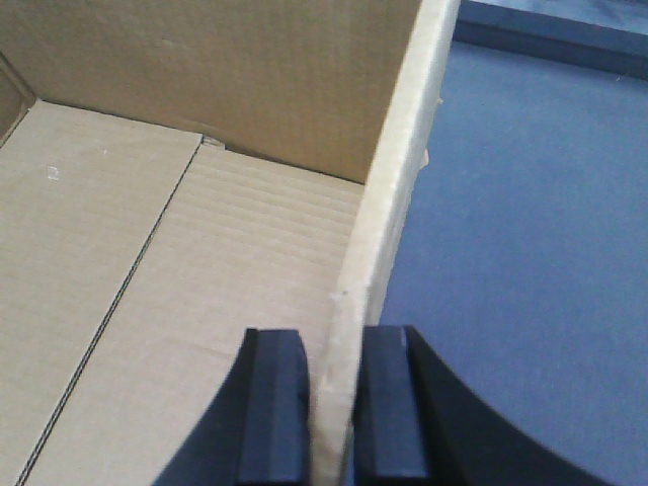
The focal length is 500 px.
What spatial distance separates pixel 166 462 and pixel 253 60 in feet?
0.714

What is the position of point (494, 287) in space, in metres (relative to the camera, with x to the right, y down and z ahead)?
(0.190, 0.069, 0.558)

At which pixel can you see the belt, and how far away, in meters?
(527, 224), 0.615 meters

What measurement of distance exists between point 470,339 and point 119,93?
0.396 metres

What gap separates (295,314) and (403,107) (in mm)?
204

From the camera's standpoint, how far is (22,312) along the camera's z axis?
30.4 cm

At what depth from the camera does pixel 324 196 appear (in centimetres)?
34.4

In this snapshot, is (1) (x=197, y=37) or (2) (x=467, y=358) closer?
(1) (x=197, y=37)

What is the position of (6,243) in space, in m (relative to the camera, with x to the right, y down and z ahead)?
(-0.206, 0.012, 0.327)

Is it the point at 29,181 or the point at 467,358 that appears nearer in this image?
the point at 29,181

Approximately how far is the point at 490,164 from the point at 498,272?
6.69 inches

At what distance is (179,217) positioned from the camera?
0.332 metres

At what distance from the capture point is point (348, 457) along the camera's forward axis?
97 millimetres

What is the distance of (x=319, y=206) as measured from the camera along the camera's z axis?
0.339 metres

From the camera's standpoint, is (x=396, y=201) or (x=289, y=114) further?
(x=289, y=114)

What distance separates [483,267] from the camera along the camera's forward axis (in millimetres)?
571

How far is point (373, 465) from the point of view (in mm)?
72

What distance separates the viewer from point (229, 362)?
28.4 centimetres
